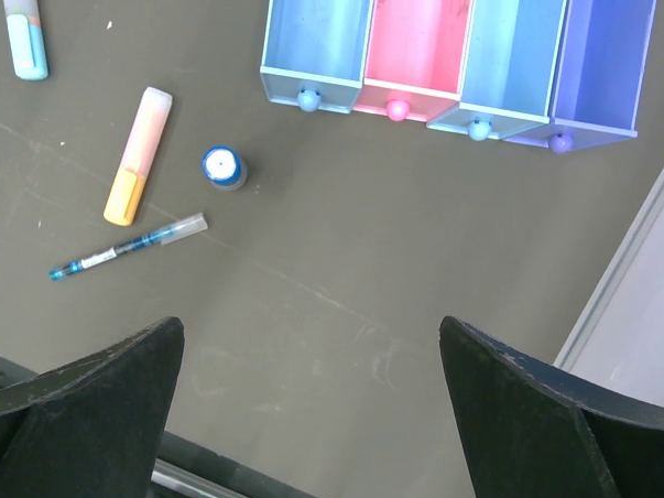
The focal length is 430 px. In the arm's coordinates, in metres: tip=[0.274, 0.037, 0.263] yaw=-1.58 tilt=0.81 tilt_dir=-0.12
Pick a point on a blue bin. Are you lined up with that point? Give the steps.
Blue bin: pixel (315, 49)
Spot straight below the gripper: (280, 271)
Offset right in the image ≈ 0.028 m
Offset up in the image ≈ 0.193 m
Image right, in the arm's axes = (cos(yaw), sin(yaw)) = (cos(-1.58), sin(-1.58)) = (-0.009, -1.000)
Image up, in the arm's axes = (-sin(yaw), cos(yaw)) = (1.000, -0.009)
Move = offset right × image right + offset up × image up = 0.028 × (-0.009, -1.000) + 0.193 × (1.000, -0.009) = (0.193, -0.030) m
Goal = tip + move = (0.274, 0.037) + (0.193, -0.030) = (0.467, 0.007) m
Length of the move = √(0.193² + (-0.030)²) = 0.195 m
Lined up (within 0.02 m)? 0.195 ≥ 0.02, so no
